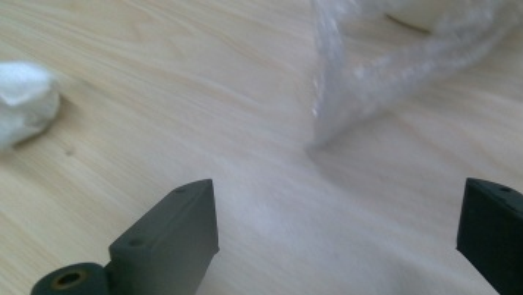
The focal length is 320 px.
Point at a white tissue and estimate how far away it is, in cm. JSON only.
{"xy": [28, 90], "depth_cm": 16.7}
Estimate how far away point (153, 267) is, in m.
0.064
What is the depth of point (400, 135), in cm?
17.2
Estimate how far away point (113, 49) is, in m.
0.220
